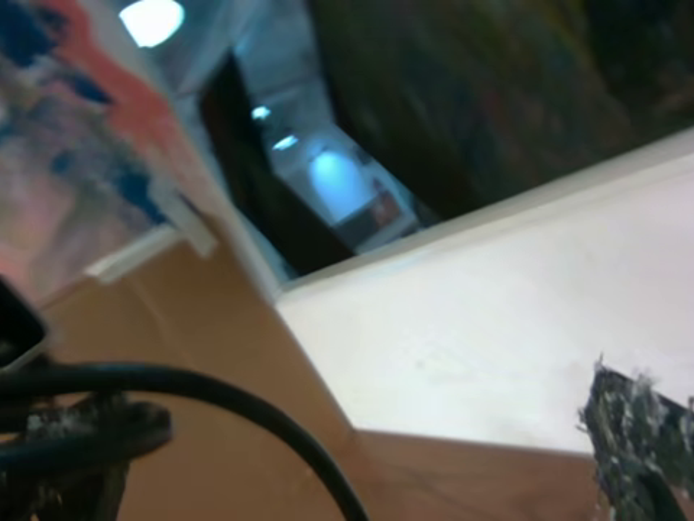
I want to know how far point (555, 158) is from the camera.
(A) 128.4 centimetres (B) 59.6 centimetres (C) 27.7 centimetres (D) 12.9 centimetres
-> (A) 128.4 centimetres
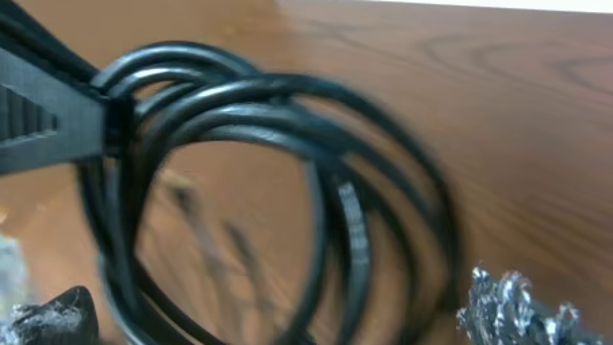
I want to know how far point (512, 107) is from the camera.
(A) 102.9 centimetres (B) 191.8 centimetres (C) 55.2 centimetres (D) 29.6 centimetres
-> (C) 55.2 centimetres
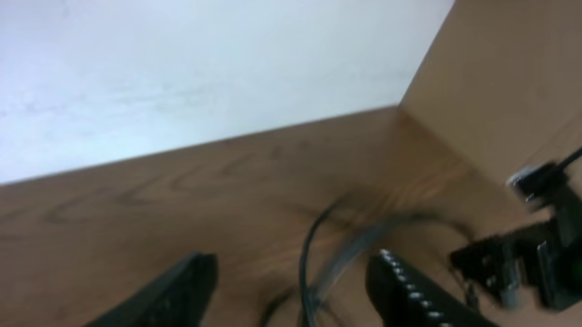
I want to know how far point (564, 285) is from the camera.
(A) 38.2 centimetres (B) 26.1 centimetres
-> (B) 26.1 centimetres
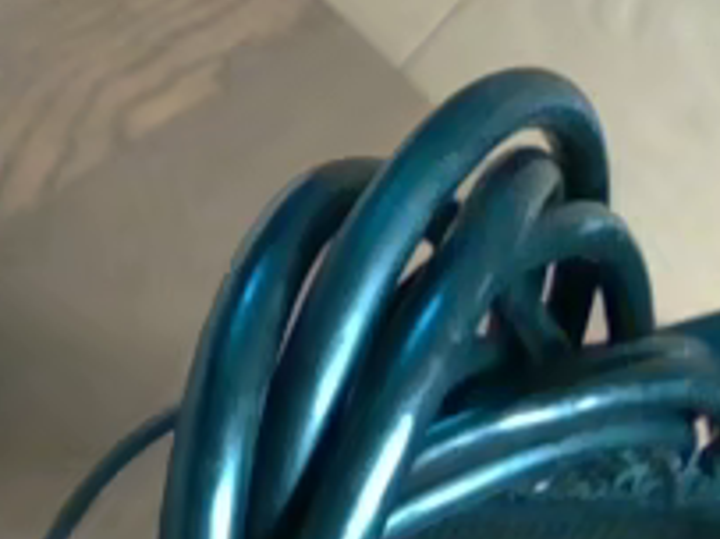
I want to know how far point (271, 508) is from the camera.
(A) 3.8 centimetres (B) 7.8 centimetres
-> (B) 7.8 centimetres
